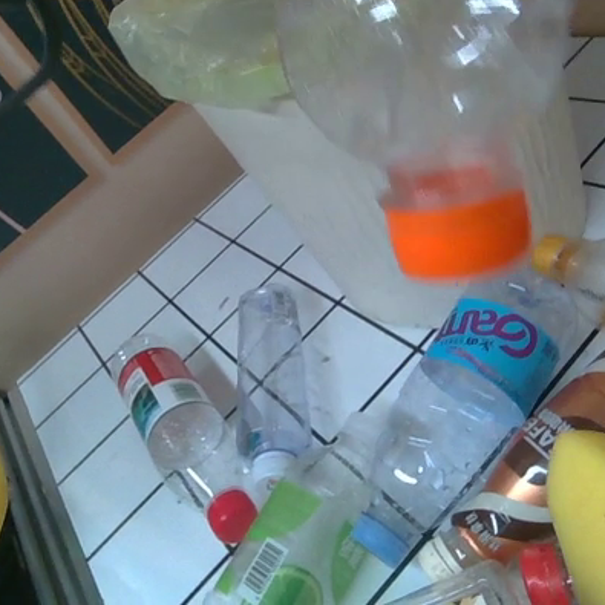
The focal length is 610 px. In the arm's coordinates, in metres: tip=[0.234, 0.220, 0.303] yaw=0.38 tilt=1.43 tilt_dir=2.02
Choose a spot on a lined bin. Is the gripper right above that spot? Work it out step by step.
Lined bin: at (218, 40)
Where the gripper would land: below the picture
Offset right in the picture ≈ -0.026 m
Offset up in the picture ≈ 0.250 m
Picture right, in the arm's axes = (cos(yaw), sin(yaw)) = (cos(0.38), sin(0.38)) = (0.929, 0.371)
Picture up, in the arm's axes = (-sin(yaw), cos(yaw)) = (-0.371, 0.929)
Move = offset right × picture right + offset up × picture up = -0.026 × (0.929, 0.371) + 0.250 × (-0.371, 0.929) = (-0.117, 0.223) m
Goal = tip + move = (0.234, 0.220) + (-0.117, 0.223) = (0.117, 0.443) m
Distance to move = √((-0.117)² + 0.223²) = 0.252 m
Lined up (within 0.02 m)? 0.252 ≥ 0.02, so no
